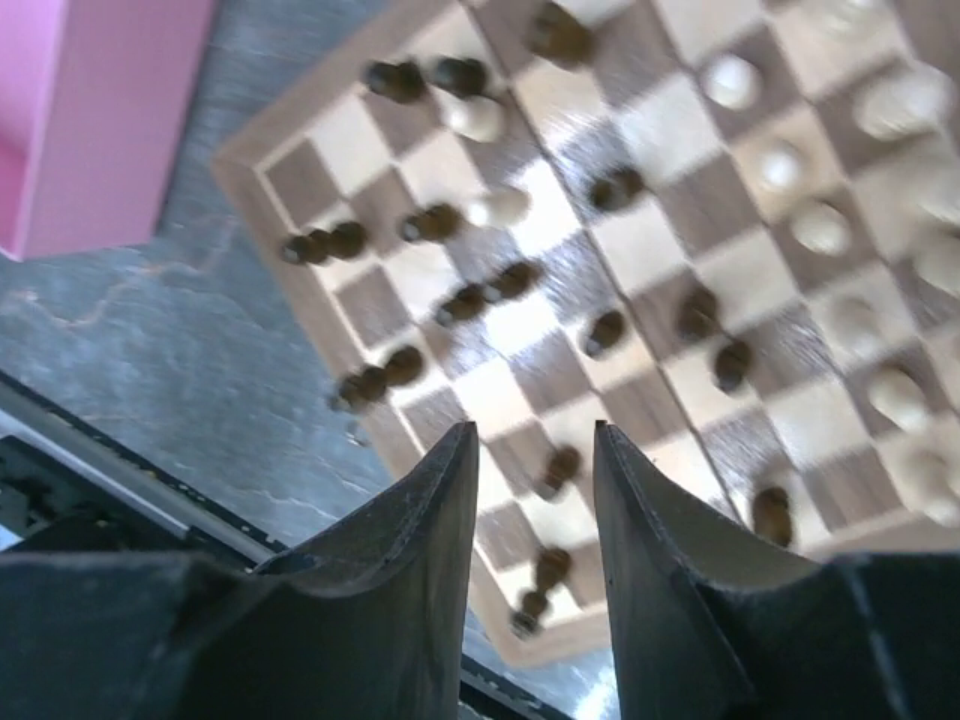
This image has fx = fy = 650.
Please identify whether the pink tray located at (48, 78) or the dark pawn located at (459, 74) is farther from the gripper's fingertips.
pink tray
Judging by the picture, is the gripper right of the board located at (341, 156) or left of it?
right
